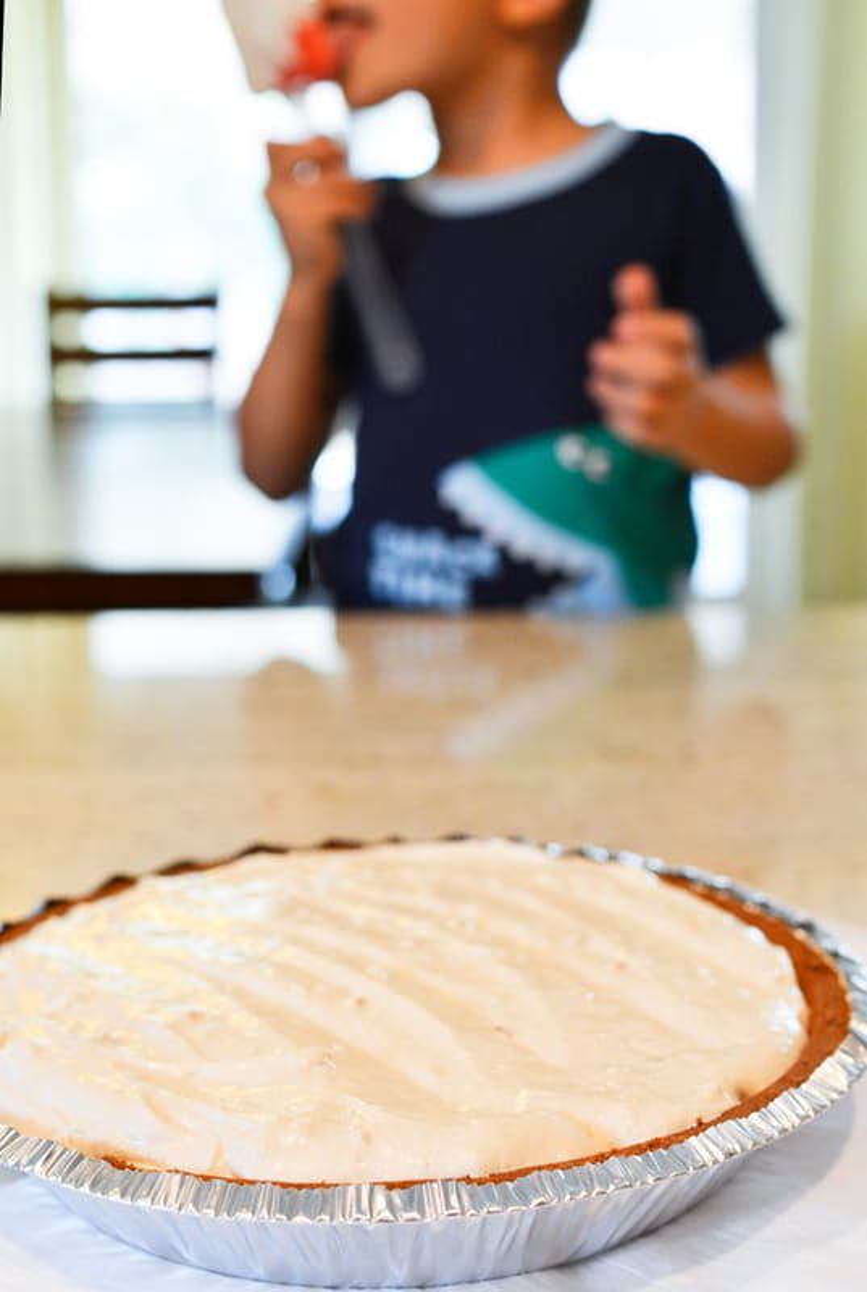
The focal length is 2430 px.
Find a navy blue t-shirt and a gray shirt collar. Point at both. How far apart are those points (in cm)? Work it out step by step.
Navy blue t-shirt: at (523, 383), depth ≈ 137.9 cm
Gray shirt collar: at (520, 180), depth ≈ 137.9 cm
Offset across the image ≈ 11.5 cm
Depth offset = 137.9 − 137.9 = 0.0 cm
Total distance = √(offset across the image² + depth offset²) = √(11.5² + 0.0²) = 11.5 cm
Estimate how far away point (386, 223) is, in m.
1.412
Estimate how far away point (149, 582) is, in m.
1.496
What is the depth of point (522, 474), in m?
1.372
